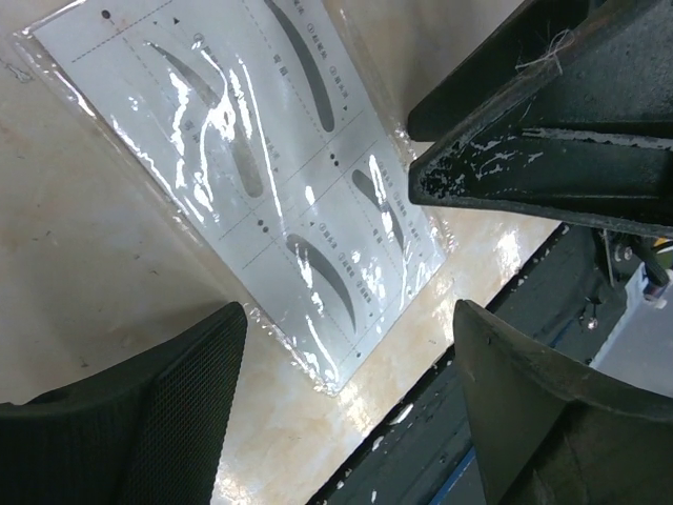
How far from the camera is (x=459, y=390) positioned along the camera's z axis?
0.238m

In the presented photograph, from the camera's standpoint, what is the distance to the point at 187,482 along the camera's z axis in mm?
98

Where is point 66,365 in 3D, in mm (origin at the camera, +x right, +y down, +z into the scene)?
(-74, 31, 125)

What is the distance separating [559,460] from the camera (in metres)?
0.073

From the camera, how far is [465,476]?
24.7 cm

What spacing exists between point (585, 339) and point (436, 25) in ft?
0.776

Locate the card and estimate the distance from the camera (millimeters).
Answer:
(252, 168), 148 millimeters

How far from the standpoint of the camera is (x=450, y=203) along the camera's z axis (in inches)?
5.40

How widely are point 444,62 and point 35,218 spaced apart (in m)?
0.162

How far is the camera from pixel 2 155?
0.109 m

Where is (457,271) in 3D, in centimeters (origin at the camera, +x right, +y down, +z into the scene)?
(6.0, 1.0, 22.3)

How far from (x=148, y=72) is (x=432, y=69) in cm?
11.6

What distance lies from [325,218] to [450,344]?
106 mm

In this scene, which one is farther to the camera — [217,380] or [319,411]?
[319,411]

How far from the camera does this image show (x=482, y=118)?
0.400 feet

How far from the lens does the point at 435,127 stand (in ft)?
0.604

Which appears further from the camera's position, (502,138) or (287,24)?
(287,24)

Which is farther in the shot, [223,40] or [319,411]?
[319,411]
